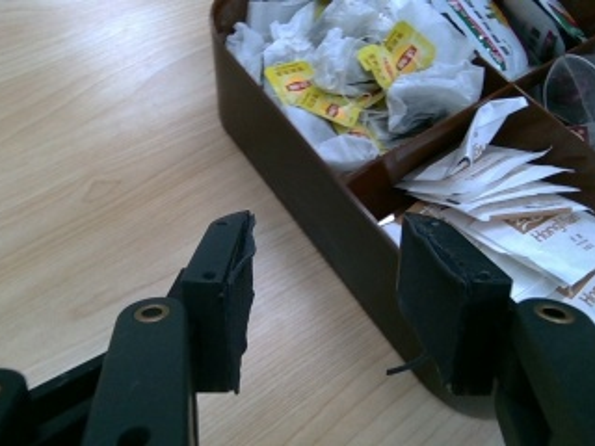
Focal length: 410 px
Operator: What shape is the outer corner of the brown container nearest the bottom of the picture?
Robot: It is rounded.
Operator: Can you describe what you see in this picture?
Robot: A dark brown divided container holding tea bags with yellow tags and white paper sachets sits on a light wooden surface, with two black gripper fingers in the foreground.
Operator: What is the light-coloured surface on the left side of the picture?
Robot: It is a wood-grain tabletop.
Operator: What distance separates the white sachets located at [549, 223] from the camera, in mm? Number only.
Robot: 194
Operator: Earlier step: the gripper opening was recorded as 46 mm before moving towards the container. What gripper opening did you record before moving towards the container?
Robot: 46 mm
